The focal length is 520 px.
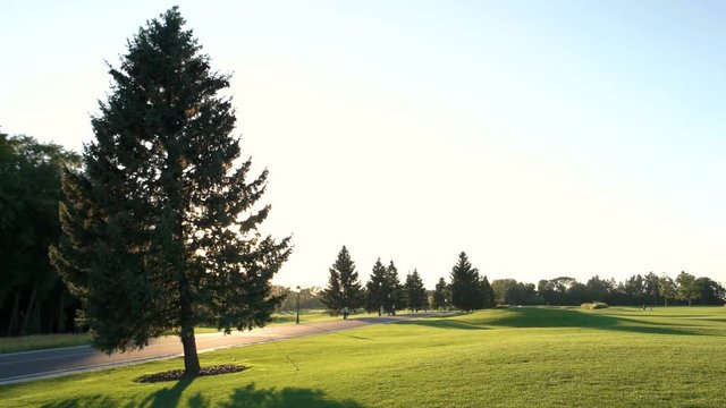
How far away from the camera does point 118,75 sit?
58.1 ft

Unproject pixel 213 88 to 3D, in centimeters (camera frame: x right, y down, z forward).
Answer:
(-540, -417, 1867)

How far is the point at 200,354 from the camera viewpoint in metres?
26.1

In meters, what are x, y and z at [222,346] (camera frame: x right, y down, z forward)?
(-8.33, 8.46, 30.66)

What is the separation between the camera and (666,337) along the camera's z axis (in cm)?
1938

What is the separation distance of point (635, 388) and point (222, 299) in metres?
12.5

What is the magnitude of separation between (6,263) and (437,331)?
32.5 meters

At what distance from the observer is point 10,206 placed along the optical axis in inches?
1512

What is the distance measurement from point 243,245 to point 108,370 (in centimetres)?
905

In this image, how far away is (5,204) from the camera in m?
38.0

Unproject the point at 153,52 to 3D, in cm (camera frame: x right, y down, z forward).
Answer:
(-716, -518, 1766)

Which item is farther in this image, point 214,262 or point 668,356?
point 214,262

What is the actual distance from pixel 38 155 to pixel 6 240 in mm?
9322

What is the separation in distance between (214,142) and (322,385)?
9.54m

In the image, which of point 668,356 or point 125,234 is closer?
point 668,356

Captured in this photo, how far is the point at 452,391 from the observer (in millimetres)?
10609

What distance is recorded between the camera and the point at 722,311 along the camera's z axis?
64250mm

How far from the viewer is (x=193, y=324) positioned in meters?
16.7

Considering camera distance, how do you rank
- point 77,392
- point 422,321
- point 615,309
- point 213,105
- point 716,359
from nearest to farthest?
point 716,359 < point 77,392 < point 213,105 < point 422,321 < point 615,309

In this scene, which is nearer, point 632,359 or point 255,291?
point 632,359

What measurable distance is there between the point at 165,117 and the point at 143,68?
5.86ft

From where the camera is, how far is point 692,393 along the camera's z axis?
916 centimetres

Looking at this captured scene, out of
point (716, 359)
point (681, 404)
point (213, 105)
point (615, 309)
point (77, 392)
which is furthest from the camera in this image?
point (615, 309)
